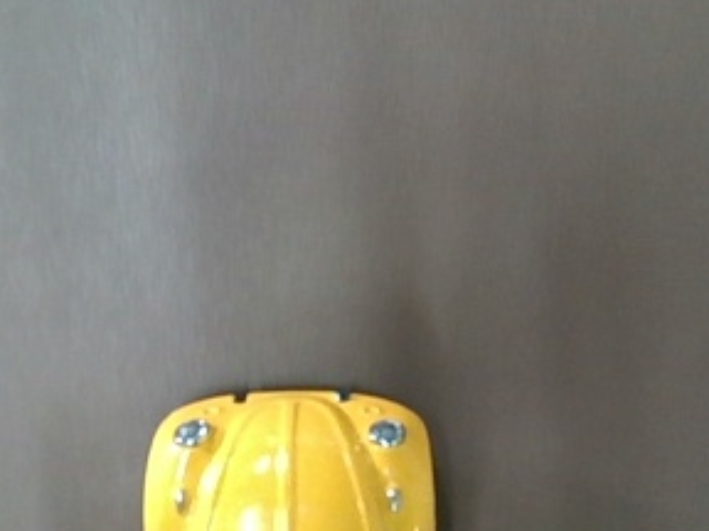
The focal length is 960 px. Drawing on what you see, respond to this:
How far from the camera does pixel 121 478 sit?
16.5cm

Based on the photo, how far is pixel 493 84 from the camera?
0.528 ft

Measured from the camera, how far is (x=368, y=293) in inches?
6.40

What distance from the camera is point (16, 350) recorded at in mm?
164

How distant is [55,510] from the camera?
0.165 meters

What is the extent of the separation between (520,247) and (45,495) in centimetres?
9.3

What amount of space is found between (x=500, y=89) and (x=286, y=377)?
6.1 cm

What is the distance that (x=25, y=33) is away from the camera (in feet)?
0.526

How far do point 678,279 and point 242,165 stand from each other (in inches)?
3.01

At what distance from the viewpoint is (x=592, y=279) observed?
163mm

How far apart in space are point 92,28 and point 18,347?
0.183ft

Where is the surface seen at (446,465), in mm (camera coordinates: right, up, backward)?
(16, -35, -165)

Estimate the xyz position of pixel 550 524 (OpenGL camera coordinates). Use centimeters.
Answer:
(3.4, -4.6, -16.6)

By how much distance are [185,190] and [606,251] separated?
7.2cm

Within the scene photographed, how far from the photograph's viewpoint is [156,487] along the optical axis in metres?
0.151

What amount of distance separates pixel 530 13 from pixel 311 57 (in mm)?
37

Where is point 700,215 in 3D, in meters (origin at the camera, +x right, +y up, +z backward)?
(0.059, 0.008, -0.163)

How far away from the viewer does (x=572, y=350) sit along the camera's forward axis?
0.164 metres
